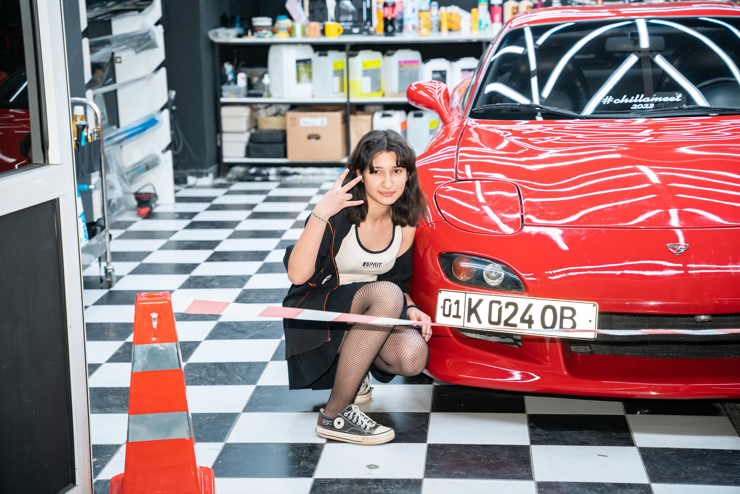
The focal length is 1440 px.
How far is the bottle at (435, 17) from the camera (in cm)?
1000.0
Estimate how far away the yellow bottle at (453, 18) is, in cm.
1005.0
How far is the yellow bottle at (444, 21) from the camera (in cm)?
1000.0
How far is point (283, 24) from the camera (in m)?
9.799
